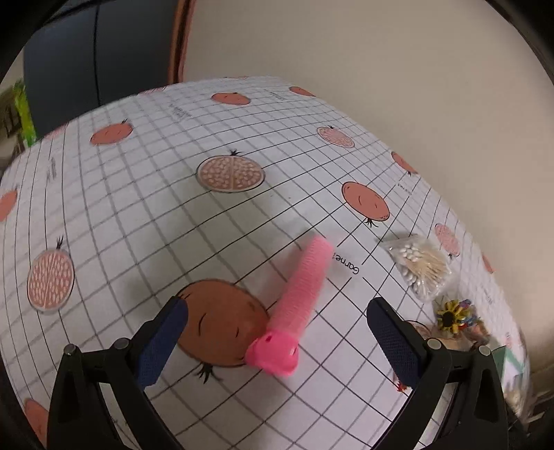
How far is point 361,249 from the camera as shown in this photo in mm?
204

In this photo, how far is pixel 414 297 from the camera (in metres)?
0.189

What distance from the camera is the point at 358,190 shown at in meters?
0.256

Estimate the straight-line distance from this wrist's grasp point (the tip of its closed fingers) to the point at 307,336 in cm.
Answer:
4.7

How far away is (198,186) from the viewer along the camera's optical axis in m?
0.193

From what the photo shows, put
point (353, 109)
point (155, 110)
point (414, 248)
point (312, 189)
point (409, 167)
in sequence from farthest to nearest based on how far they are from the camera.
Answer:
point (353, 109), point (409, 167), point (155, 110), point (312, 189), point (414, 248)

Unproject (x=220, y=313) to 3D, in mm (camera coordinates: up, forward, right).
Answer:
(-52, 138, -39)

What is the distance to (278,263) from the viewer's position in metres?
0.171

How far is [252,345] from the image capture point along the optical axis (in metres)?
0.110

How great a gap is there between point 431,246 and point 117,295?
0.307 meters

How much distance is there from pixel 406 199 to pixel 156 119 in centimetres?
40.1

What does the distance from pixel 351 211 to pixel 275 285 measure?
0.129 metres

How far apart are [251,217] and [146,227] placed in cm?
9.3

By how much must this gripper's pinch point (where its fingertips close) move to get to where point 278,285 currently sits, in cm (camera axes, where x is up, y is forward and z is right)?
(-0.1, 3.0, 0.2)

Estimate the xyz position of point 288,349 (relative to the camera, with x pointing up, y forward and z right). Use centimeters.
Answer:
(-6.4, 11.2, 0.7)

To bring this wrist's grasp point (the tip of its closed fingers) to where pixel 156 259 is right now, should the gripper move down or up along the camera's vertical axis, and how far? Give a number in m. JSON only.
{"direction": "up", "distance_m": 0.019}

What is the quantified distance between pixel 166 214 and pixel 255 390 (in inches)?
6.16

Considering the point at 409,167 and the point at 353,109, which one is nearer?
the point at 409,167

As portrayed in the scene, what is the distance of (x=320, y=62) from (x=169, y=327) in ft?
2.092

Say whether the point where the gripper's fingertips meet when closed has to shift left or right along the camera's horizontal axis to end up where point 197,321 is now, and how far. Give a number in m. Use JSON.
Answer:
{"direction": "left", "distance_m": 0.054}

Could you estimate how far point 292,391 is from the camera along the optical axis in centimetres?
11.9

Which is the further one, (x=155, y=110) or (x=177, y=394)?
(x=155, y=110)

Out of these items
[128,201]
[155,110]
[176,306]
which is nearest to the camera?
[176,306]

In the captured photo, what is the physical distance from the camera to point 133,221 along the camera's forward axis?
0.155m

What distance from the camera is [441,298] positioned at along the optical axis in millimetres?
200

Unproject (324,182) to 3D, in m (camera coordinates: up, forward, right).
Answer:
(0.066, 0.244, 0.058)
